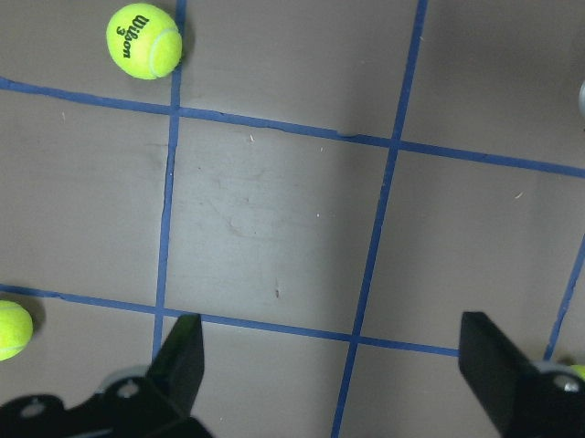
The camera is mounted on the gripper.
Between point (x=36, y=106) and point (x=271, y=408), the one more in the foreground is point (x=36, y=106).
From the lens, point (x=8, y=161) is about 47 centimetres away.
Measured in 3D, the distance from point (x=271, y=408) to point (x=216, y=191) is 29 centimetres.
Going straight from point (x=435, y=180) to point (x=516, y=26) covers 17 centimetres.
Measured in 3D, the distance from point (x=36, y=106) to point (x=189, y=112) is 16 centimetres.
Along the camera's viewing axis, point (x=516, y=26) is 43 centimetres out.
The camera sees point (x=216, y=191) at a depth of 47 centimetres.
